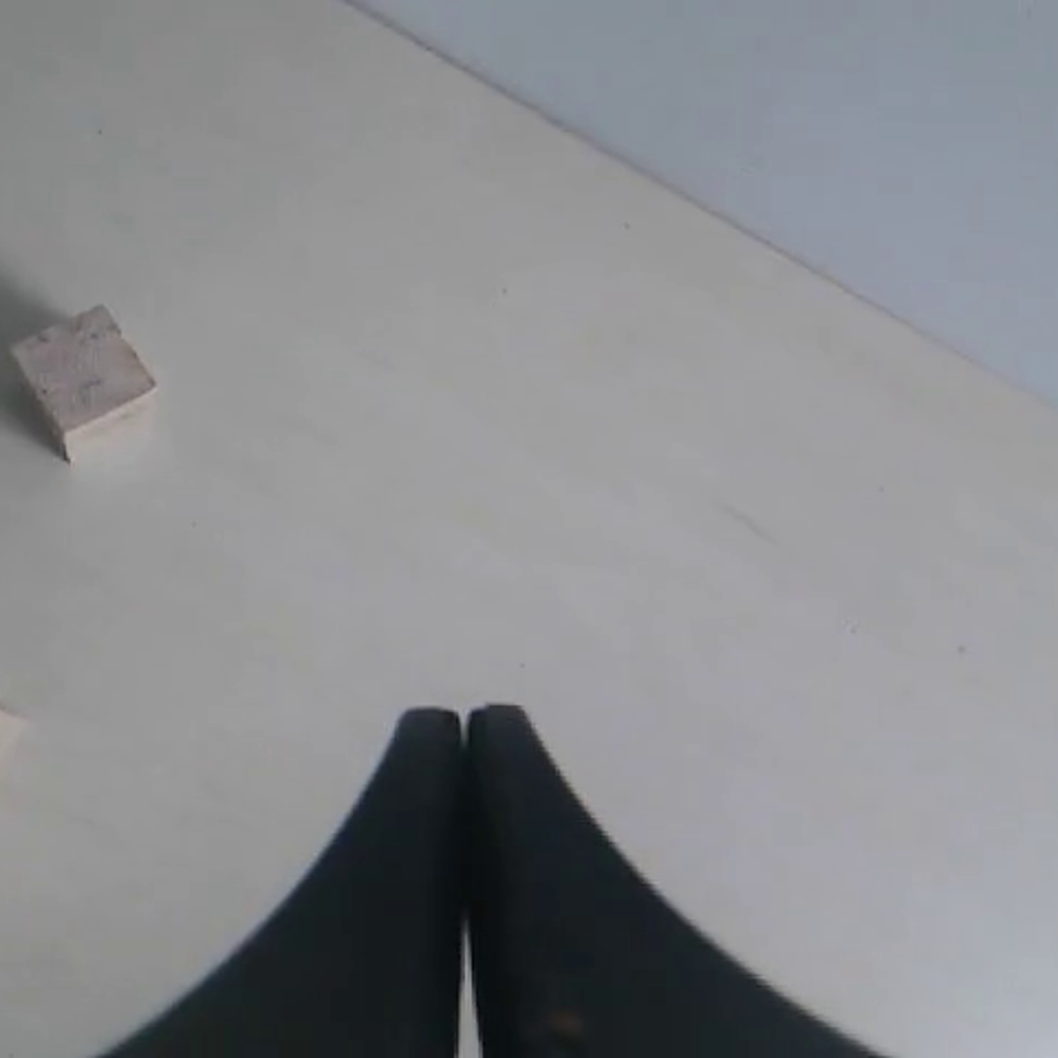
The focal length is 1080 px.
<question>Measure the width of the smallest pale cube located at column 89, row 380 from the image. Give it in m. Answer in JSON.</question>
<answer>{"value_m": 0.038}</answer>
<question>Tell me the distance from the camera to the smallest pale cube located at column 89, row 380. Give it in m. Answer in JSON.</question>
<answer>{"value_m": 0.397}</answer>
